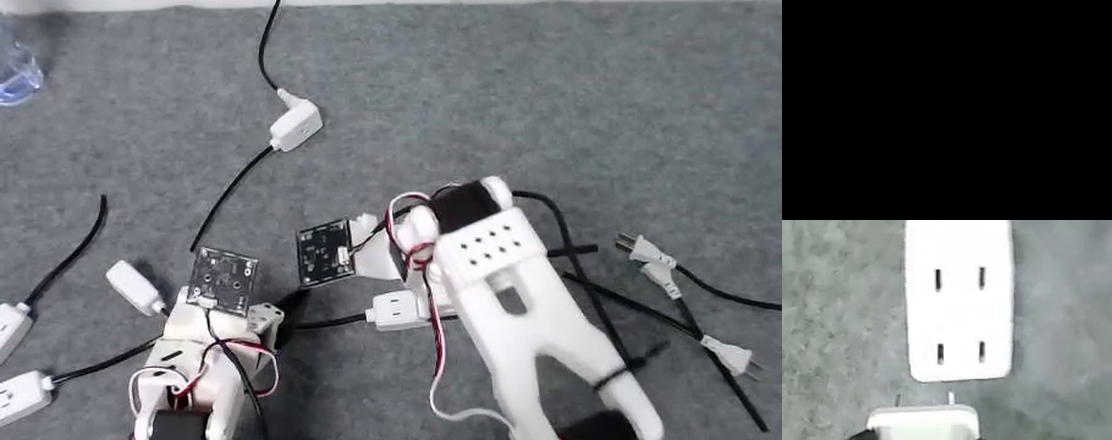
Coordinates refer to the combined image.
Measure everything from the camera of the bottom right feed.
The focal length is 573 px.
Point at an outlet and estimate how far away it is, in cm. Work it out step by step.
Location: (959, 293)
Endpoints: (905, 282), (1013, 277)
Size in the image = √((1013 - 905)² + (282 - 277)²) = 108 px
True size ≈ 2.8 cm
Depth = focal length · true size / size in the image = 573 · 2.8 / 108 = 14.9 cm
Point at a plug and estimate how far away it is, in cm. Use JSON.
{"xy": [921, 435], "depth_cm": 13.1}
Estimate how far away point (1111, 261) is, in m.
0.169
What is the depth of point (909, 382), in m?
0.183
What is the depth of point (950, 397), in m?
0.185
